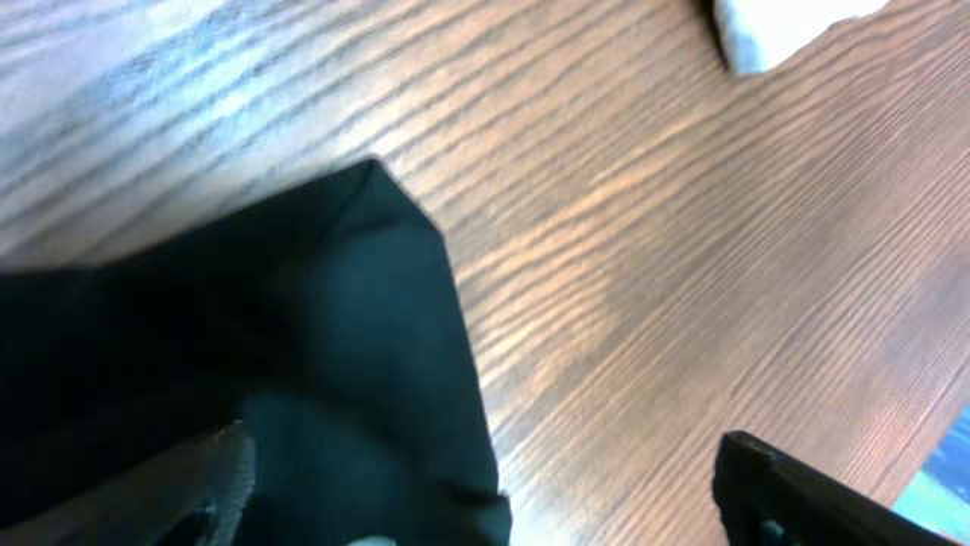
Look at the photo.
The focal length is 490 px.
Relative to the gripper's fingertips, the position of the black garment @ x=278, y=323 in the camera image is higher.
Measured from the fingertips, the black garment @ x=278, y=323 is 97 millimeters away.
